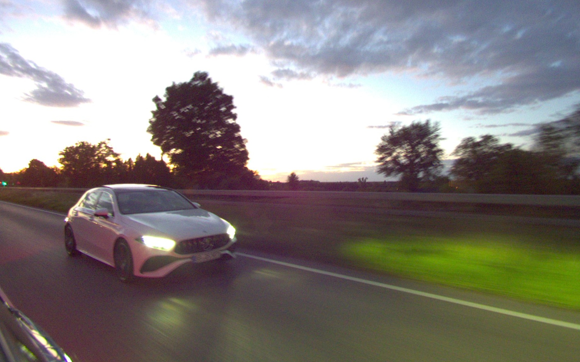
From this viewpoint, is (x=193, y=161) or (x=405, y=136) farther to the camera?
(x=405, y=136)

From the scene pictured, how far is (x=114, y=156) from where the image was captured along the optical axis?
60.1 metres

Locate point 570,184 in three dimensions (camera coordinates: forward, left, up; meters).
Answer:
(25.01, -22.22, -0.31)

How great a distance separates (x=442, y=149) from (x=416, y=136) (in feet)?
23.4

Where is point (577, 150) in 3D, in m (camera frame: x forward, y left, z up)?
(25.09, -22.86, 2.40)

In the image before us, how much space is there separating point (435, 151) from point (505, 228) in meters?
56.6

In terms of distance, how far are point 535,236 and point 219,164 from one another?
28.2 m

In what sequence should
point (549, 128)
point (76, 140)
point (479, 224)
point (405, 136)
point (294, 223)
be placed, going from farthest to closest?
point (76, 140) > point (405, 136) > point (549, 128) > point (294, 223) > point (479, 224)

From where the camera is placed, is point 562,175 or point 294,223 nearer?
point 294,223

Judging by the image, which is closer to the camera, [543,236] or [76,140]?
[543,236]

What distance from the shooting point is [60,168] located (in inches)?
3069

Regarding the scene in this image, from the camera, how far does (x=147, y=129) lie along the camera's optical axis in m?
34.2

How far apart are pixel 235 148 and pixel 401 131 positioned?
3816 cm

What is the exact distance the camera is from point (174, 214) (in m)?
6.54

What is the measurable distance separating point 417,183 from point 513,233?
48.5 m

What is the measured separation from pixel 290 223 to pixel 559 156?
28.2 metres

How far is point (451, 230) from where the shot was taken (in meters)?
6.00

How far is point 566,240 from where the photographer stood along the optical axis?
5.15m

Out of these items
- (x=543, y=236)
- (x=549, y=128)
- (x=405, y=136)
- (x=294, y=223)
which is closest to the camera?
(x=543, y=236)

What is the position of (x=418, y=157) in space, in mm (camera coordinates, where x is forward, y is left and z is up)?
(56407, -23057, 4059)

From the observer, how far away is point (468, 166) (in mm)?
61550

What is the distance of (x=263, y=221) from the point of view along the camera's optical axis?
8.59 meters

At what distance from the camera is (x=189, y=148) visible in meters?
30.0
